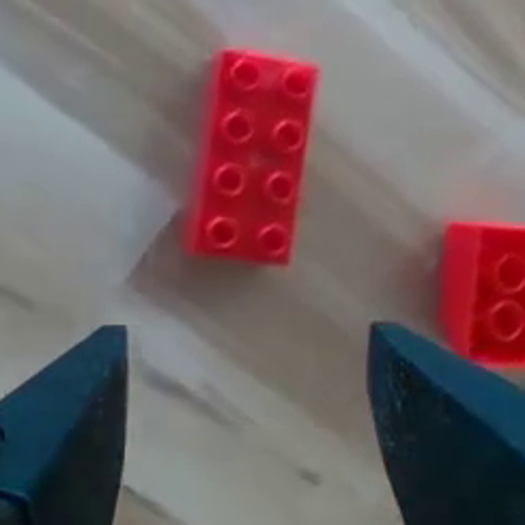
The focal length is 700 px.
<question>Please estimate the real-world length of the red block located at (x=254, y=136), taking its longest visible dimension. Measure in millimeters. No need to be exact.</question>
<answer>About 63 mm</answer>
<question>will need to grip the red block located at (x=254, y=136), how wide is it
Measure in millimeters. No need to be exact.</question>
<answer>About 32 mm</answer>
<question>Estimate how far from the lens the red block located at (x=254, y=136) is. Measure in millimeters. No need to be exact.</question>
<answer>About 217 mm</answer>
